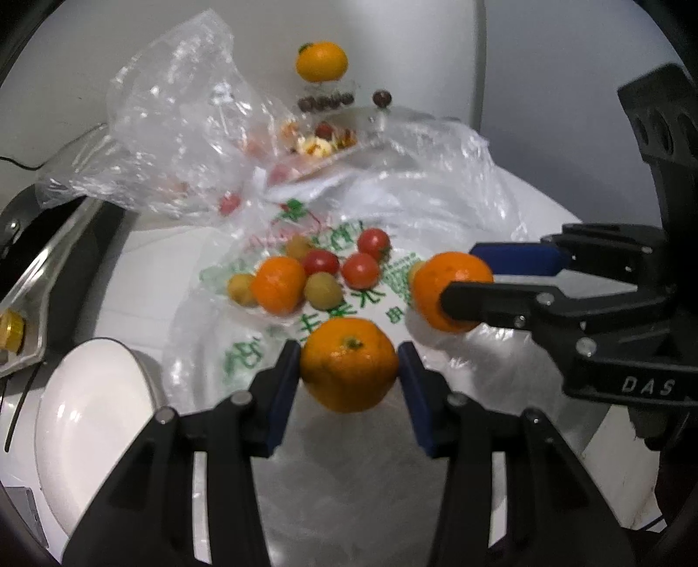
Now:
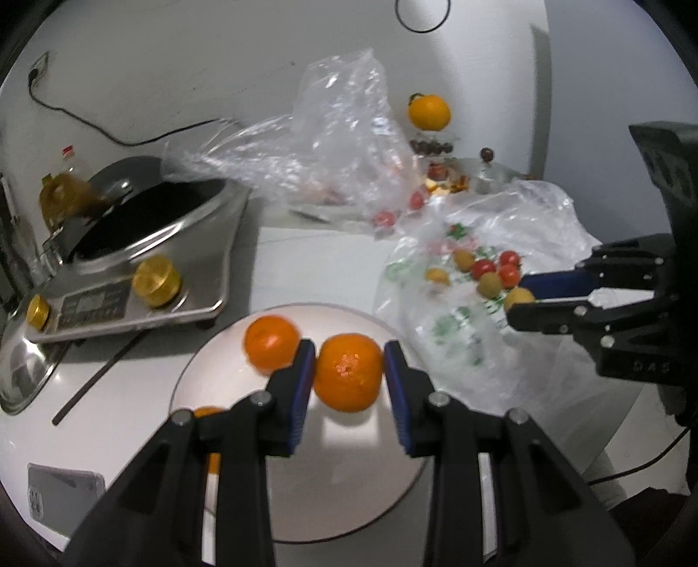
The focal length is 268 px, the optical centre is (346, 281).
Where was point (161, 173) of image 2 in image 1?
[39, 203]
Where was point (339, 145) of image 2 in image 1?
[162, 134]
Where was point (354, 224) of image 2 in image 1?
[200, 216]
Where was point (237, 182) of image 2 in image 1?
[94, 194]
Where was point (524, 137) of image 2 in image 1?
[463, 82]
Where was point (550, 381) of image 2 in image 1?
[384, 458]
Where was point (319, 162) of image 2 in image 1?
[150, 157]
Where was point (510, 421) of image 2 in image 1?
on the gripper
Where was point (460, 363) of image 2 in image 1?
hidden
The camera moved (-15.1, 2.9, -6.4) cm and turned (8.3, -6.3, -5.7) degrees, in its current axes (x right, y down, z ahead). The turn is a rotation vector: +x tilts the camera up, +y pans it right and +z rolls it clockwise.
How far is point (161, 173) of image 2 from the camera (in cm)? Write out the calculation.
Match in image 1: (39, 203)
Lens distortion: too large to triangulate
Estimated depth ≈ 30.4 cm
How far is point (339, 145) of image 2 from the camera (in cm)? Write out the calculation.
Match in image 1: (162, 134)
Lens distortion: too large to triangulate
Estimated depth ≈ 31.3 cm
